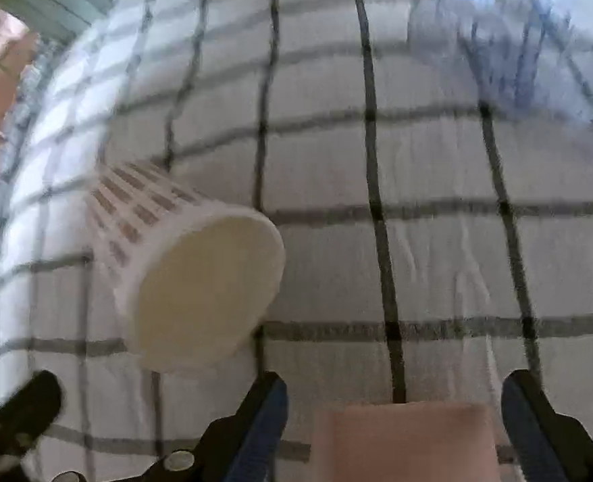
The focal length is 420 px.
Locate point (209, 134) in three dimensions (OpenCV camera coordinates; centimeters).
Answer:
(-5.2, -6.1, 23.3)

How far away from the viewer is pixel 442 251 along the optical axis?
167mm

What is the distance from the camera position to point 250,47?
25.0cm

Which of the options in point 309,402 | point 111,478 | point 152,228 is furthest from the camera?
point 111,478

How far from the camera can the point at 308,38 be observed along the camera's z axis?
0.775ft

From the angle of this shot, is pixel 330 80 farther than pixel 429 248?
Yes

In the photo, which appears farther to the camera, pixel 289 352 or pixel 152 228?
pixel 289 352

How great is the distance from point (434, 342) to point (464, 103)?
11.8 centimetres

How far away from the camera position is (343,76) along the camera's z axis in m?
0.22

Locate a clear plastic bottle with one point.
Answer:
(550, 55)

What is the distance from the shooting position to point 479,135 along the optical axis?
17.9 centimetres

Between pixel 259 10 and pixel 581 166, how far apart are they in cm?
23.2

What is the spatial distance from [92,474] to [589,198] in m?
0.30

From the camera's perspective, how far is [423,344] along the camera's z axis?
0.16 meters

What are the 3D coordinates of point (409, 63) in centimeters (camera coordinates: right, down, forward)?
(5.7, -9.8, 20.6)

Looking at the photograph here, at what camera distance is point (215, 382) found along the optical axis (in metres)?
0.18

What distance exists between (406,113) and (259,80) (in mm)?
93

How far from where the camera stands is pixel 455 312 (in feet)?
0.51
